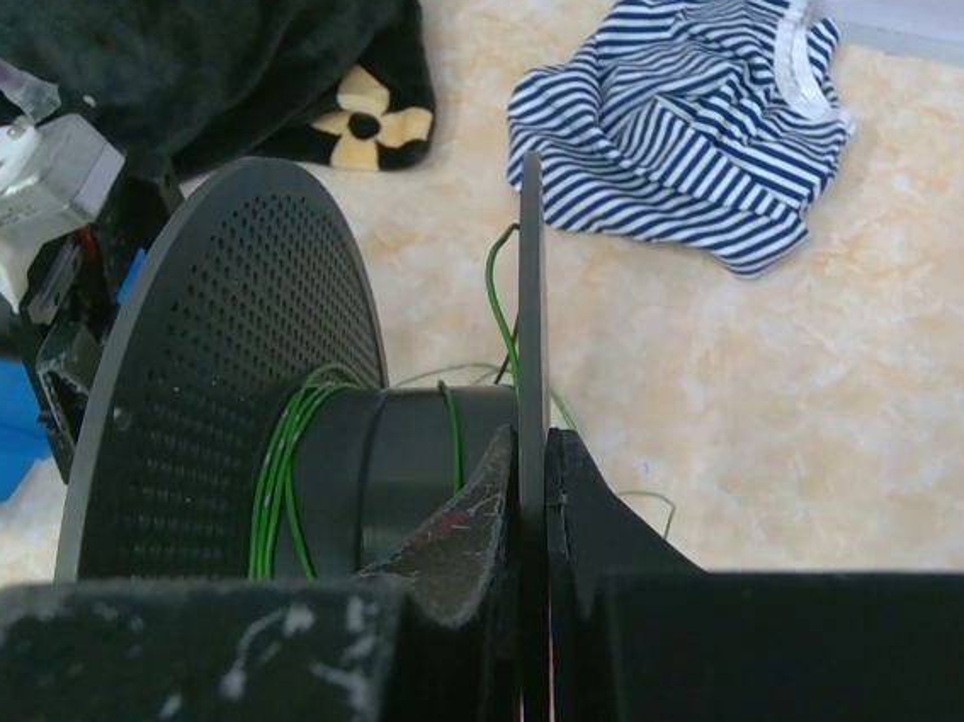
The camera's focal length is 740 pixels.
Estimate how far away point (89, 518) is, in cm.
10.5
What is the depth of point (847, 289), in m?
0.489
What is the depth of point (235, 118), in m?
0.546
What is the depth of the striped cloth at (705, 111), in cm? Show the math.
Physical span: about 21.5 cm
Edges: (542, 68), (842, 147)
Apparent span = sqrt((842 - 542)^2 + (147 - 68)^2) = 310 px
Distance = focal length * physical span / apparent span = 740 * 21.5 / 310 = 51.3 cm
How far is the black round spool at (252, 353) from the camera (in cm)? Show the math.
Physical span: about 7.3 cm
Edges: (251, 160), (254, 496)
Apparent span = sqrt((254 - 251)^2 + (496 - 160)^2) = 336 px
Distance = focal length * physical span / apparent span = 740 * 7.3 / 336 = 16.1 cm
